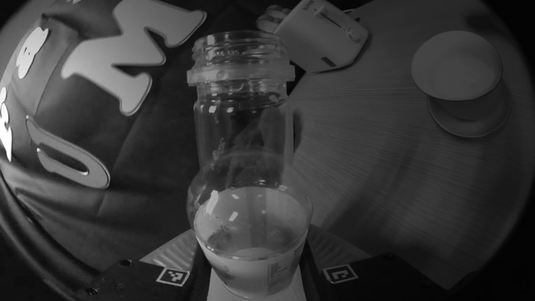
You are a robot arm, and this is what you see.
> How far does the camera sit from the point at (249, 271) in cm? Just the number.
8.3
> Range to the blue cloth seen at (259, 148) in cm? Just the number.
7.8
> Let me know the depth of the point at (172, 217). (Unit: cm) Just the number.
49.0
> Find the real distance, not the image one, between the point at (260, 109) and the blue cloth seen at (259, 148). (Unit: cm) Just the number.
1.8
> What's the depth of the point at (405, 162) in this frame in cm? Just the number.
14.8
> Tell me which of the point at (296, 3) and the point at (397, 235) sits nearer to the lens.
point at (397, 235)
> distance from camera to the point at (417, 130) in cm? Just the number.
14.9
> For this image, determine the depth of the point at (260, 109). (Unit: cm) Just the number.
7.3
